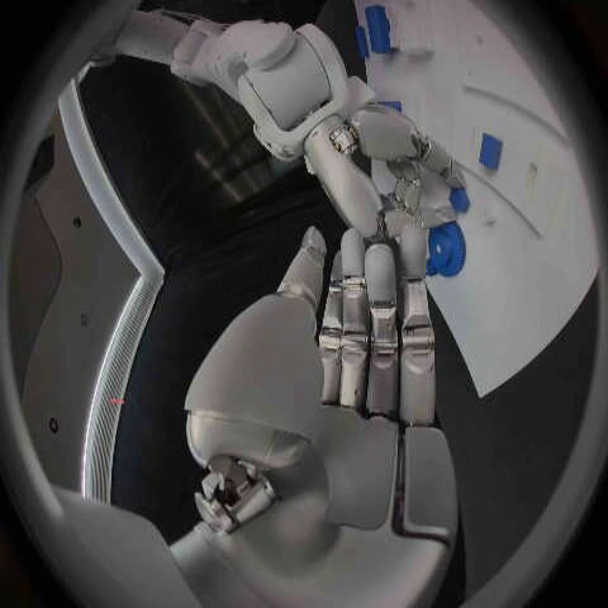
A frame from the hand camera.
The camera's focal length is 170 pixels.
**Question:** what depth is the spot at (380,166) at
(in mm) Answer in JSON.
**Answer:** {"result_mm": 280}

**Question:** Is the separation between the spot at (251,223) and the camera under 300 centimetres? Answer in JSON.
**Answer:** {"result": true}

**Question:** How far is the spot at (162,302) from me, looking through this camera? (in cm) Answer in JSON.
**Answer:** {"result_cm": 127.7}

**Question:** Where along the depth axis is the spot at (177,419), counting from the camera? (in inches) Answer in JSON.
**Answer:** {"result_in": 27.0}

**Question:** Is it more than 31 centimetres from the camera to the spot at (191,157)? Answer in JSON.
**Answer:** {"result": true}

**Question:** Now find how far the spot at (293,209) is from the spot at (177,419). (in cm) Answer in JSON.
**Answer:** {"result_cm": 132.8}

